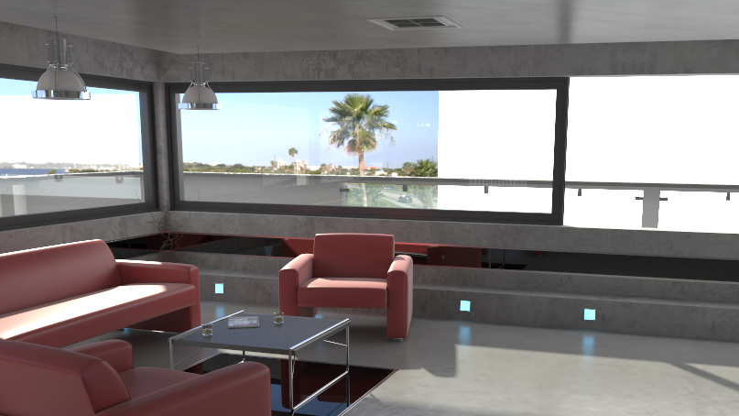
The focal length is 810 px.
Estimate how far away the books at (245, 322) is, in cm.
624.4
